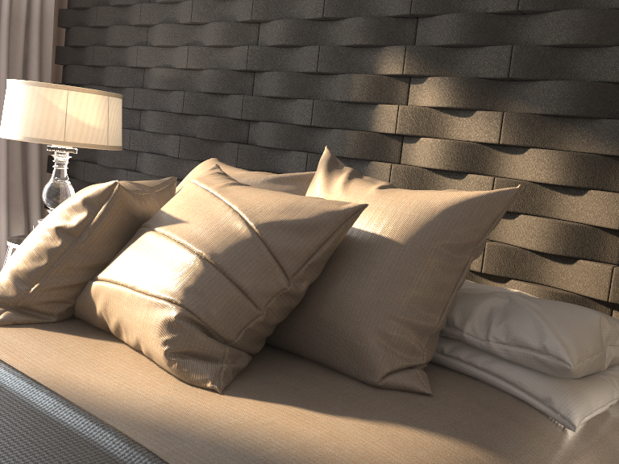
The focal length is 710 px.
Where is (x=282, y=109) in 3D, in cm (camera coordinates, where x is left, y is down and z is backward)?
(10, -49, -281)

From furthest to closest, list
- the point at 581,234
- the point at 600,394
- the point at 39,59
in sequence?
the point at 39,59
the point at 581,234
the point at 600,394

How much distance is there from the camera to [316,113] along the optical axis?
2638 mm

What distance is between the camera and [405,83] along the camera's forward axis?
2404 mm

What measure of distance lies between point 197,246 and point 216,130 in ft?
5.16

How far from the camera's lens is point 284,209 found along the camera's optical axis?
1578 mm

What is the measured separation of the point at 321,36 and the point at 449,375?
150 cm

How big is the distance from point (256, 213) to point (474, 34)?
103 cm

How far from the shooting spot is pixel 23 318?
176cm

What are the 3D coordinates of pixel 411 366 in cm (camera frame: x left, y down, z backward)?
(-23, 30, -156)

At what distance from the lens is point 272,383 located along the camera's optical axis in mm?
1504

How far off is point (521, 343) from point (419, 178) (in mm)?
876

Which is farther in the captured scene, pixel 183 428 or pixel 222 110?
pixel 222 110

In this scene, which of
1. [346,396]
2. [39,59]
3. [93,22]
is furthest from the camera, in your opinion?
[39,59]

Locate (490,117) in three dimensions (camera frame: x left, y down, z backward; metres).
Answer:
(-0.55, -0.35, -2.13)

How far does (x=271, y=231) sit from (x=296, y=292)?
0.15 meters

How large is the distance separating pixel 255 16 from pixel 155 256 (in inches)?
62.2

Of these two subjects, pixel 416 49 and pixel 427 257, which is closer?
pixel 427 257

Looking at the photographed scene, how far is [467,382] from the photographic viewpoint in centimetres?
164

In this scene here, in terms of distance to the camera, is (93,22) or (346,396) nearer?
(346,396)

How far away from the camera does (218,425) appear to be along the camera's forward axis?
1260 millimetres

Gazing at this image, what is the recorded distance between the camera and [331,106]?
2601 millimetres

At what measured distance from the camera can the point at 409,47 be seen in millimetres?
2337
